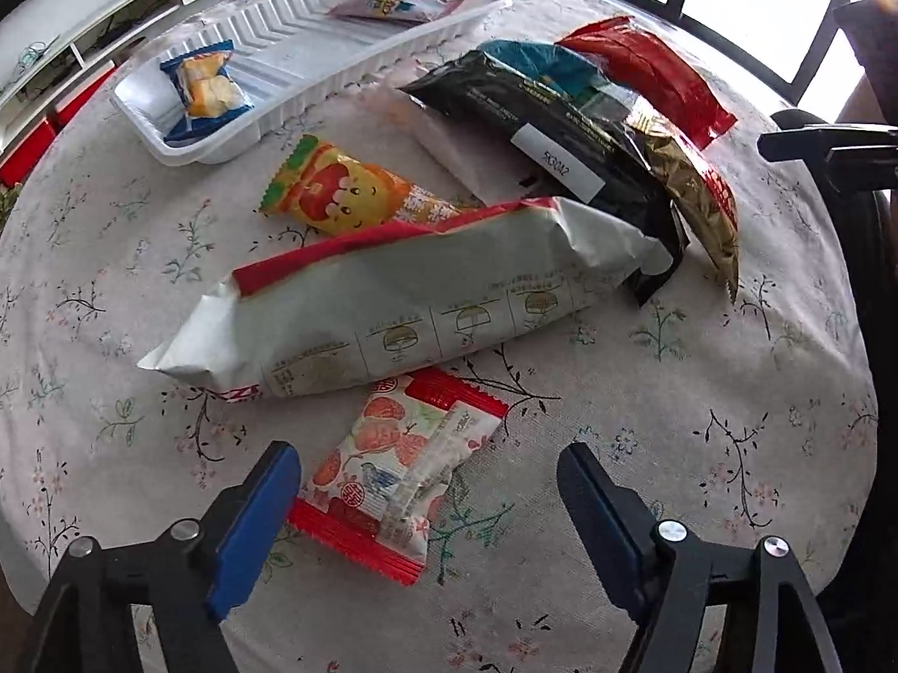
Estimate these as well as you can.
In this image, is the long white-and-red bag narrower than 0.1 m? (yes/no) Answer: Yes.
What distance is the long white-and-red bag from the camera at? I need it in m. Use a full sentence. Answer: Measured from the camera, the long white-and-red bag is 0.133 m away.
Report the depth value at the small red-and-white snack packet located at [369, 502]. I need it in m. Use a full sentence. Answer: The distance between the camera and the small red-and-white snack packet located at [369, 502] comes out to 0.121 m.
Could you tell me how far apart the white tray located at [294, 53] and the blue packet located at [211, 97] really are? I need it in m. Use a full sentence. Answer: The segment joining the white tray located at [294, 53] and the blue packet located at [211, 97] has a length of 0.118 m.
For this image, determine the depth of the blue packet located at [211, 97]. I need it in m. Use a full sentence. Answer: The distance between the lens and the blue packet located at [211, 97] is 0.184 m.
